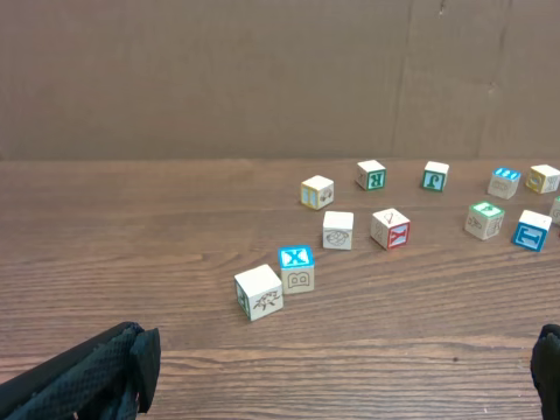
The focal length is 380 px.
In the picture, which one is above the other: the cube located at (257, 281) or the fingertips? The cube located at (257, 281).
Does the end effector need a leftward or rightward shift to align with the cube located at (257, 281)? Left.
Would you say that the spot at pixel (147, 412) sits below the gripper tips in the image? Yes.
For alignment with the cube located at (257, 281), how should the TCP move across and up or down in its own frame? Left 6 cm / down 12 cm.
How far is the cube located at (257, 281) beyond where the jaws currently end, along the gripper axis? Approximately 19 cm.
